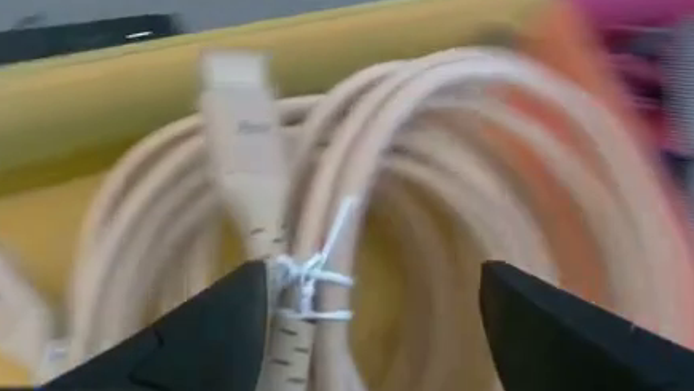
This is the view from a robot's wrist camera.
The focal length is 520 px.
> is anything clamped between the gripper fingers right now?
No, the fingers look open and nothing appears to be clamped between them.
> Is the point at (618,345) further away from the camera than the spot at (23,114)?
No.
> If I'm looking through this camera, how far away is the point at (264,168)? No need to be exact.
124 mm.
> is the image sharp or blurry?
Blurry, looks like motion blur
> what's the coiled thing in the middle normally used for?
It's a cable, used to connect devices for data or power.
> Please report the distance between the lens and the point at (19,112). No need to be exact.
155 mm.
